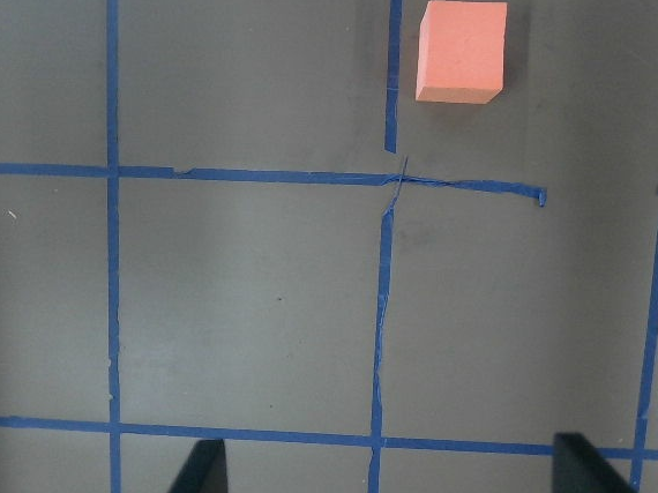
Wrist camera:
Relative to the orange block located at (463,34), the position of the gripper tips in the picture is lower.
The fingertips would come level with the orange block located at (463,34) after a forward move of 25.7 centimeters.
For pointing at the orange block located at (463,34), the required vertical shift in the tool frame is up.
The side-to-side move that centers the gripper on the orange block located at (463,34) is 7.3 centimeters right.
